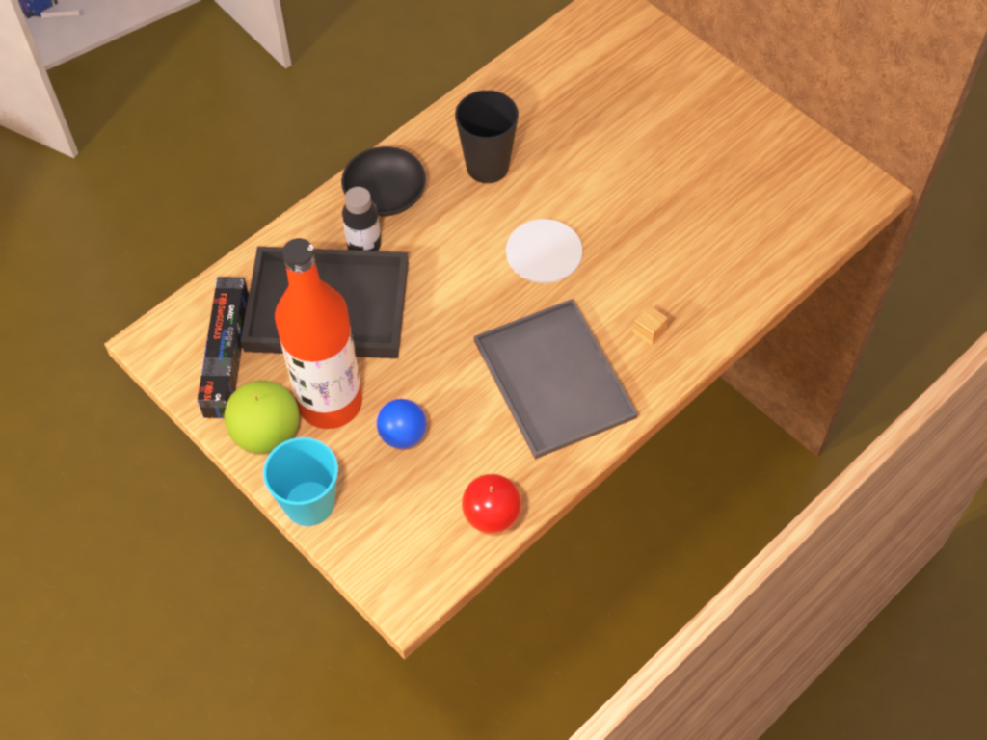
The distance from the camera to the bottle at pixel (317,342) comes out to 1.5 metres.
The photo places the block at pixel (651,325) at a depth of 1.7 metres.
The estimated depth of the coaster at pixel (544,251) from the camera is 1.8 metres.
In camera coordinates, the ball at pixel (401,423) has a depth of 1.6 metres.
